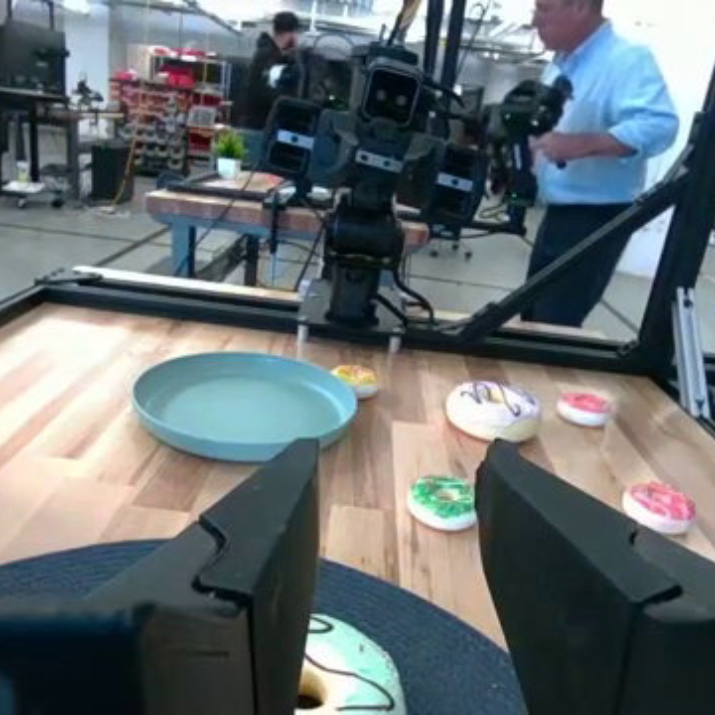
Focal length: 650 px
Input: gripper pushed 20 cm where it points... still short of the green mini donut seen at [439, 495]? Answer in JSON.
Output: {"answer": true}
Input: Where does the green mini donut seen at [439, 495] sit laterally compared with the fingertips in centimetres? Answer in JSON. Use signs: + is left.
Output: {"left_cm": -5.1}
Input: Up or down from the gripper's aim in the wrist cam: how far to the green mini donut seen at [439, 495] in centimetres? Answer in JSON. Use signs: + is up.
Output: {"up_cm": -18.2}
